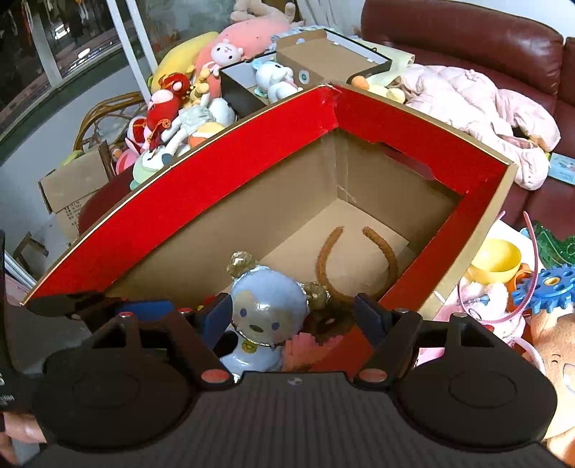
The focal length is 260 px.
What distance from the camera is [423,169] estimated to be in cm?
30.9

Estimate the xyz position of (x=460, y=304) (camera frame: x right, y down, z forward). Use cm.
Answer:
(21.1, 9.0, 28.6)

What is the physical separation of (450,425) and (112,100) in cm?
218.3

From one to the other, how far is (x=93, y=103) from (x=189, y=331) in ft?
8.92

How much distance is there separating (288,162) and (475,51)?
3.091ft

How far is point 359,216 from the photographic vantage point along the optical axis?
47.6 centimetres

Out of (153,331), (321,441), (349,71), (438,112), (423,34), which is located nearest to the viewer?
(321,441)

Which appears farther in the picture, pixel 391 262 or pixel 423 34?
pixel 423 34

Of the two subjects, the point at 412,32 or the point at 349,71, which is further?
the point at 412,32

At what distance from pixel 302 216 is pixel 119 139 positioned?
4.511 ft

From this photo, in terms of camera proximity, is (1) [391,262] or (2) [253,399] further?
(1) [391,262]

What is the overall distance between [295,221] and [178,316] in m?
0.39

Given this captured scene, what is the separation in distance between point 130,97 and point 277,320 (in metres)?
1.93

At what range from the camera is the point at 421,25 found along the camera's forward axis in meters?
0.77

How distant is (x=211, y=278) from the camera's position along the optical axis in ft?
1.33

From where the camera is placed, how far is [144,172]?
68.3 centimetres

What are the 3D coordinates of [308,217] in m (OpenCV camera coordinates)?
(0.026, -0.029, 0.491)

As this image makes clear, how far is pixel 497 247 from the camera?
13.36 inches

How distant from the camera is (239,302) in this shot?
333 millimetres

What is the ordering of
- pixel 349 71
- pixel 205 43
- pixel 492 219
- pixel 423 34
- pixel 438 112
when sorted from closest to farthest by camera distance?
pixel 492 219, pixel 438 112, pixel 349 71, pixel 423 34, pixel 205 43

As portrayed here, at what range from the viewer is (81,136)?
108.4cm

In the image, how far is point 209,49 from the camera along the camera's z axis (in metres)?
0.86

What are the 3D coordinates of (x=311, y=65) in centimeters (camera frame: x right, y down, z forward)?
(5.5, -53.0, 73.4)
